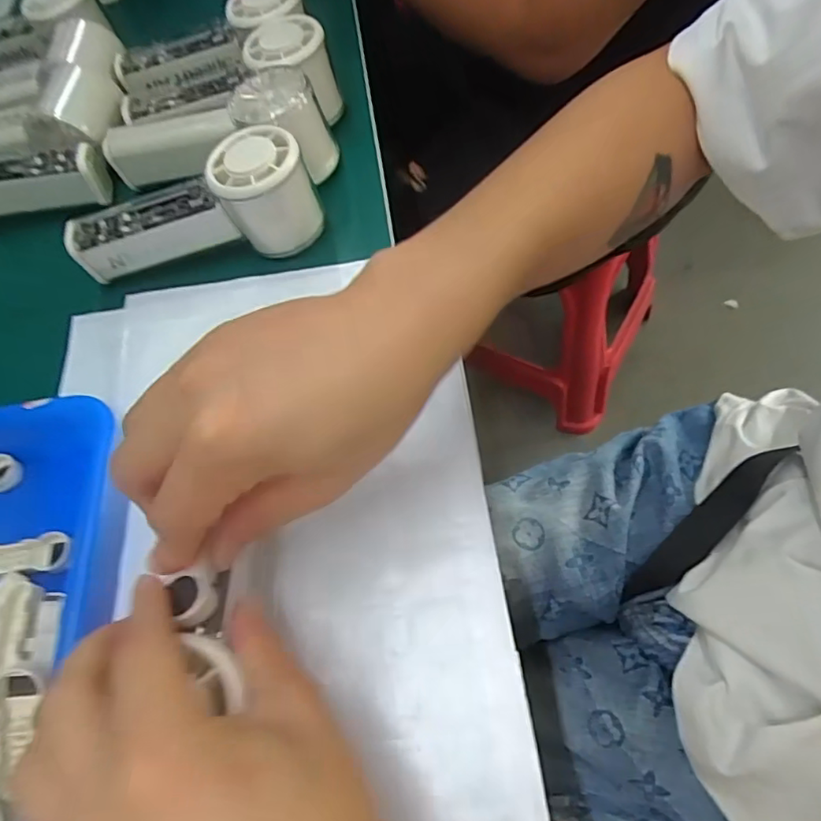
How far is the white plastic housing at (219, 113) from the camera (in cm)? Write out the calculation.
Opposite edges: (103, 149), (336, 142)
True span: about 16.0 cm
Span in pixels = sqrt((336 - 103)^2 + (149 - 142)^2) = 233 px
Focal length: about 570 px
Distance from the camera = focal length * true span / span in pixels = 570 * 16.0 / 233 = 39.1 cm
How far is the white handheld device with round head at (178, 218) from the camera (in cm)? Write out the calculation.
Opposite edges: (73, 259), (309, 174)
True span: about 16.0 cm
Span in pixels = sqrt((309 - 73)^2 + (259 - 174)^2) = 251 px
Distance from the camera = focal length * true span / span in pixels = 570 * 16.0 / 251 = 36.3 cm
